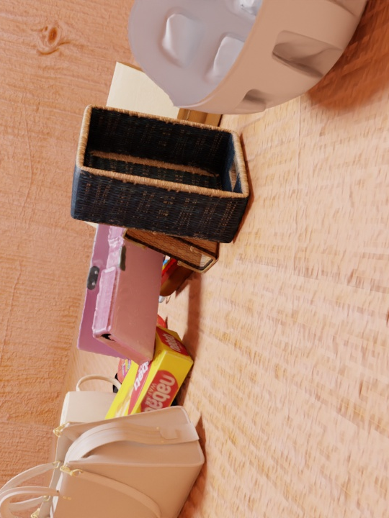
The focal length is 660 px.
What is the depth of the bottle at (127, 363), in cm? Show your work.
Edges: (163, 317), (114, 378)
Physical size ~ 12.2 cm
Apparent size = sqrt((163 - 114)**2 + (378 - 317)**2) = 78 px
Depth = focal length * physical size / apparent size = 660 * 12.2 / 78 = 103.2 cm
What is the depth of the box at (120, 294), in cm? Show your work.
Edges: (123, 228), (104, 354)
Physical size ~ 16.9 cm
Apparent size = sqrt((123 - 104)**2 + (354 - 228)**2) = 127 px
Depth = focal length * physical size / apparent size = 660 * 16.9 / 127 = 87.8 cm
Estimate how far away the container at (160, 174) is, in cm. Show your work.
Edges: (75, 162), (250, 193)
Physical size ~ 20.3 cm
Apparent size = sqrt((250 - 75)**2 + (193 - 162)**2) = 178 px
Depth = focal length * physical size / apparent size = 660 * 20.3 / 178 = 75.3 cm
